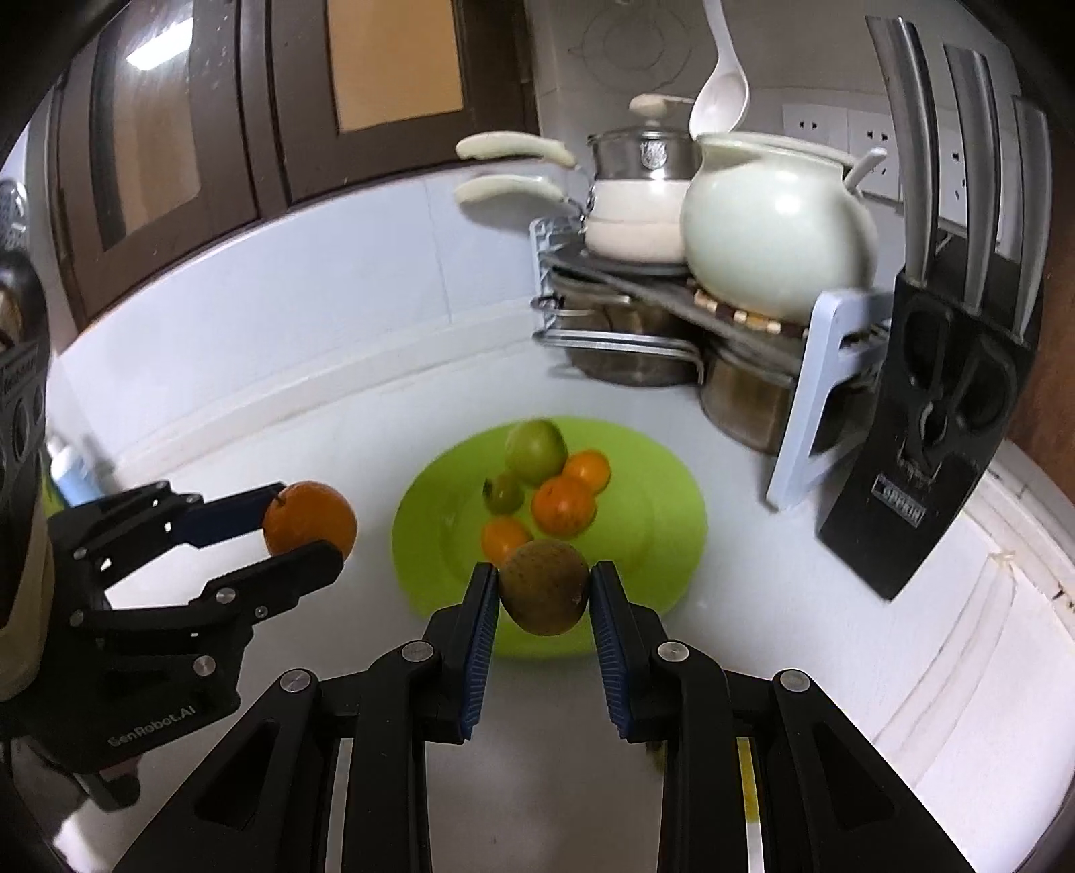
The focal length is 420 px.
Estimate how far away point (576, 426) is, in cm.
36.4
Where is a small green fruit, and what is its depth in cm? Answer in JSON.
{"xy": [505, 492], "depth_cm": 29.6}
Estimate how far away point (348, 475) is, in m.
0.371
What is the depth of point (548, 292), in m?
0.511
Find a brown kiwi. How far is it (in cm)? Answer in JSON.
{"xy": [545, 588], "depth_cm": 10.9}
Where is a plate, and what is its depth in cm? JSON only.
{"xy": [639, 530], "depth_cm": 28.1}
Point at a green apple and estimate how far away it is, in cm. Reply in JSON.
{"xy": [536, 451], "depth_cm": 30.4}
